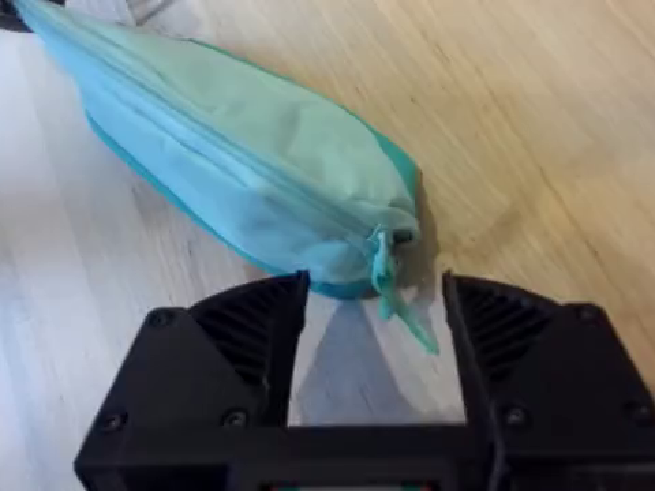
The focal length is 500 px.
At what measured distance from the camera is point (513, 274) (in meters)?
0.22

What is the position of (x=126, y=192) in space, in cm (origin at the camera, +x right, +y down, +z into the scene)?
(-12.1, -3.2, 31.4)

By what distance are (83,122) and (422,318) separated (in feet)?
0.84

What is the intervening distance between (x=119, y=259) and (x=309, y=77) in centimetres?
15.3

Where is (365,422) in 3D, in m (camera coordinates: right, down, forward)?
(0.018, 0.082, 0.233)

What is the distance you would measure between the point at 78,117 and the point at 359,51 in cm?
19.4

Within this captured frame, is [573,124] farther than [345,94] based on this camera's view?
No

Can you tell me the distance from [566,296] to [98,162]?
0.28 meters

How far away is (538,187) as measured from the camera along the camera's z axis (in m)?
0.23

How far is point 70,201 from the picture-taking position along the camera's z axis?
329 millimetres

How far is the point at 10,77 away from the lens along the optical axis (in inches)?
14.81

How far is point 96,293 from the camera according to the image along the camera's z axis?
305mm

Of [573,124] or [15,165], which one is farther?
[15,165]

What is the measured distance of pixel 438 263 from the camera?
0.23m

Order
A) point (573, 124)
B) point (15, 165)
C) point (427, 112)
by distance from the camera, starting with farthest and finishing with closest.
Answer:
point (15, 165) > point (427, 112) > point (573, 124)

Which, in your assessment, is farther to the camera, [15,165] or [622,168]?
[15,165]

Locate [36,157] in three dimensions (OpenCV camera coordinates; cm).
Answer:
(-19.2, -5.9, 34.8)

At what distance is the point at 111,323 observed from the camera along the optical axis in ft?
0.97

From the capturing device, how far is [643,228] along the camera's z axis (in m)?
0.21

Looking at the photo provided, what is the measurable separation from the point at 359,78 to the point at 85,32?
0.13 meters

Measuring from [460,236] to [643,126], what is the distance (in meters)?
0.10

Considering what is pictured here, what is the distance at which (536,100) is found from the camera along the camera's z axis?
236mm

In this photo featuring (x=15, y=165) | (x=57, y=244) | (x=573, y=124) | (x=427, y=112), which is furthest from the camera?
(x=15, y=165)
